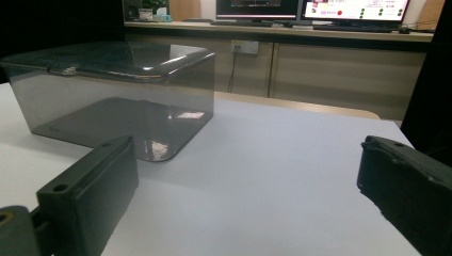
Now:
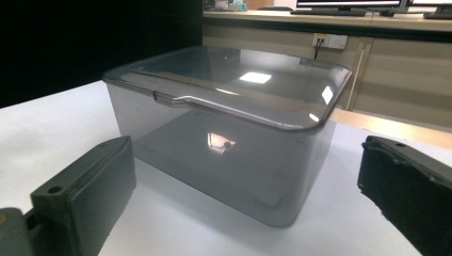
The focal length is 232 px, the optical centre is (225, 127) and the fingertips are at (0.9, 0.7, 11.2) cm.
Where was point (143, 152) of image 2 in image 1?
[50, 131]
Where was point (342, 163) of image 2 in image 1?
[222, 124]
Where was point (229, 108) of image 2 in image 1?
[105, 70]
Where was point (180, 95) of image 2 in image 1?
[68, 67]
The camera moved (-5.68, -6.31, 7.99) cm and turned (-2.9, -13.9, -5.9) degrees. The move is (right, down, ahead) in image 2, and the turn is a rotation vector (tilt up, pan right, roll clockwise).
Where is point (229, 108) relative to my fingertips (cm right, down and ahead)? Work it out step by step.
In image 1: (105, 70)
Lens distortion: small
Corrected for the turn = (105, 70) rotated by (2.9, 13.9, 5.9) degrees = (175, 54)
Shift in x = 175 - 229 = -54 px
Pixels from centre = 175 - 225 = -50 px
Depth = (focal length * move right - pixels from centre * move ahead) / shift = (232 * (-5.68) - (-50) * 7.99) / (-54) = (-1317.76 - (-399.5)) / (-54) = -918.26 / (-54) = 17.0 cm
Right of the camera = (x - centre x) * depth / focal length = (229 - 225) * 17.0 / 232 = 0.3 cm
Down from the camera = (y - centre y) * depth / focal length = (108 - 127) * 17.0 / 232 = -1.4 cm
From the fingertips = (right, down, depth) - fingertips = (0.3, -1.4, 17.0) - (0.9, 0.7, 11.2) = (-0.6, -2.1, 5.8) cm
If I closed now, would that point be between the fingertips? no
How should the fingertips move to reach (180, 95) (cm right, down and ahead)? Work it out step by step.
In image 1: (68, 67)
Lens distortion: small
Corrected for the turn = (68, 67) rotated by (2.9, 13.9, 5.9) degrees = (145, 50)
Shift in y = 50 - 95 = -45 px
Pixels from centre = 50 - 127 = -77 px
Depth = (focal length * move down - pixels from centre * move ahead) / shift = (232 * (-6.31) - (-77) * 7.99) / (-45) = (-1463.92 - (-615.23)) / (-45) = -848.69 / (-45) = 18.9 cm
Right of the camera = (x - centre x) * depth / focal length = (180 - 225) * 18.9 / 232 = -3.7 cm
Down from the camera = (y - centre y) * depth / focal length = (95 - 127) * 18.9 / 232 = -2.6 cm
From the fingertips = (right, down, depth) - fingertips = (-3.7, -2.6, 18.9) - (0.9, 0.7, 11.2) = (-4.6, -3.3, 7.7) cm
If I closed now, would that point be between the fingertips? no
